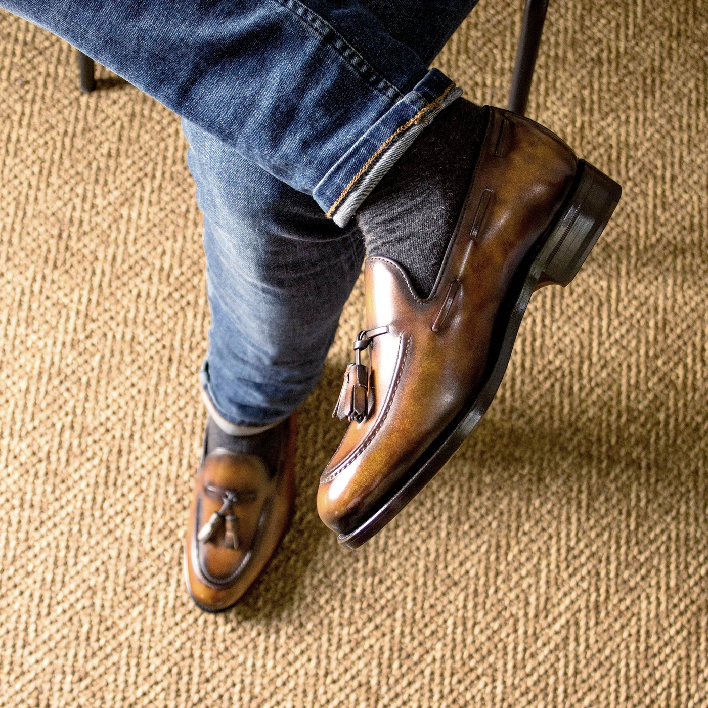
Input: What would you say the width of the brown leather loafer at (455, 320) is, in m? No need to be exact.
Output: 0.11 meters
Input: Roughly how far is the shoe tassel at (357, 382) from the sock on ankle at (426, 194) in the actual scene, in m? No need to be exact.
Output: 0.13 meters
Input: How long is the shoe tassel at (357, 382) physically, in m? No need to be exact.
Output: 0.06 meters
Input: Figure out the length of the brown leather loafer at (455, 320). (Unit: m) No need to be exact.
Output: 0.30 meters
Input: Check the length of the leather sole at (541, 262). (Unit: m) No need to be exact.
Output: 0.30 meters
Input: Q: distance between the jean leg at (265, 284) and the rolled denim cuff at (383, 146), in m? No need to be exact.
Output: 0.21 meters
